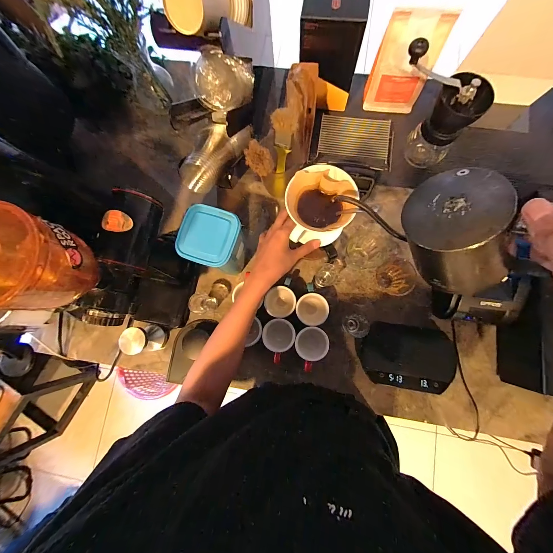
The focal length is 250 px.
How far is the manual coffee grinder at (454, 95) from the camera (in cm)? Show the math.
Endpoints: (424, 38), (424, 168)
Real size ≈ 25.9 cm
Size in pixels = 168 − 38 = 130 px
Depth = focal length × real size ÷ size in pixels = 250 × 25.9 ÷ 130 = 49.8 cm
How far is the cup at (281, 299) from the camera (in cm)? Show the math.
Endpoints: (279, 285), (279, 318)
Real size ≈ 7.1 cm
Size in pixels = 318 − 285 = 33 px
Depth = focal length × real size ÷ size in pixels = 250 × 7.1 ÷ 33 = 53.8 cm
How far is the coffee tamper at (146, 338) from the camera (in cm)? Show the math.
Endpoints: (117, 342), (168, 338)
Real size ≈ 10.6 cm
Size in pixels = √((168 − 117)² + (342 − 338)²) = 51 px
Depth = focal length × real size ÷ size in pixels = 250 × 10.6 ÷ 51 = 52.0 cm
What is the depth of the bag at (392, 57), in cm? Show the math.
Endpoints: (429, 8), (377, 112)
Real size ≈ 24.9 cm
Size in pixels = √((429 − 377)² + (112 − 8)²) = 116 px
Depth = focal length × real size ÷ size in pixels = 250 × 24.9 ÷ 116 = 53.7 cm
